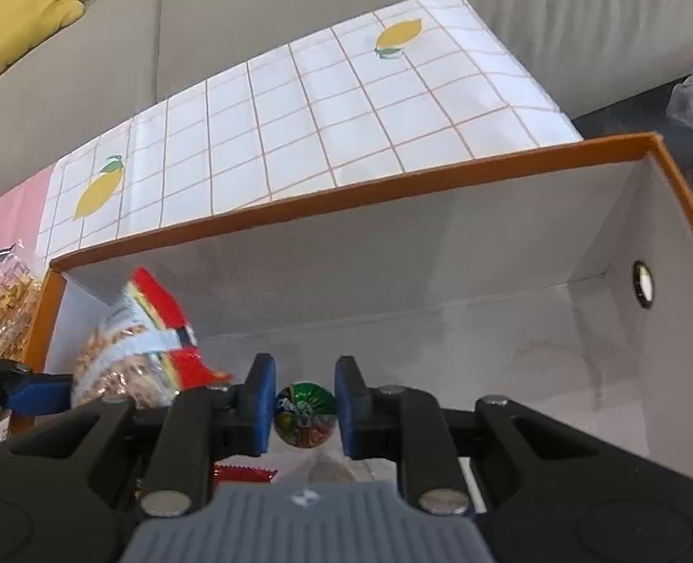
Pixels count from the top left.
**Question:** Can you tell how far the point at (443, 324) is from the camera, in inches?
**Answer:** 10.3 in

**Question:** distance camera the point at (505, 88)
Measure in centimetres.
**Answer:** 34.5 cm

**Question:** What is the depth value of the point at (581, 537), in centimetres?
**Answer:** 4.8 cm

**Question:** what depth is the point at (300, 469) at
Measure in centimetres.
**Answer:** 23.6 cm

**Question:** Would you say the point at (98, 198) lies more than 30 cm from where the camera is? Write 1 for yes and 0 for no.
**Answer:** 1

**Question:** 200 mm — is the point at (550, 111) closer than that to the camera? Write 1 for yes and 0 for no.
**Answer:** 0

